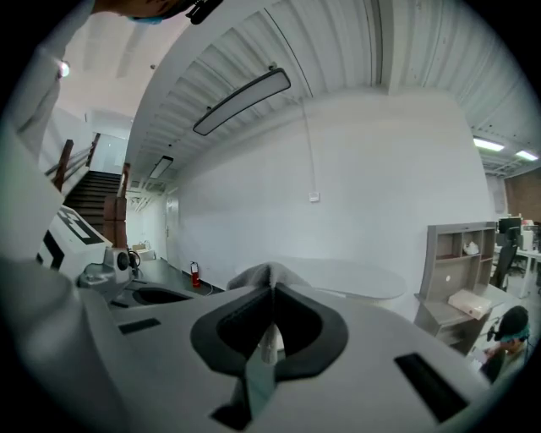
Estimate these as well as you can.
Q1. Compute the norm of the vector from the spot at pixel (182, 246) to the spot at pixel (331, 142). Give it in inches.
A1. About 130.2 inches.

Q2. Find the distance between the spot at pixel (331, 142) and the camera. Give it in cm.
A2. About 112.2 centimetres.

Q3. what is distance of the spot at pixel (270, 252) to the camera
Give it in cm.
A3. About 143.1 centimetres.

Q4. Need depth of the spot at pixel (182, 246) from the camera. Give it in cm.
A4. About 251.6 centimetres.

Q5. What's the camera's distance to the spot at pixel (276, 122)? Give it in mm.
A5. About 1441 millimetres.

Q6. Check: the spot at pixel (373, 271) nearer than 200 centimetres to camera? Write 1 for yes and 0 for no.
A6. 1

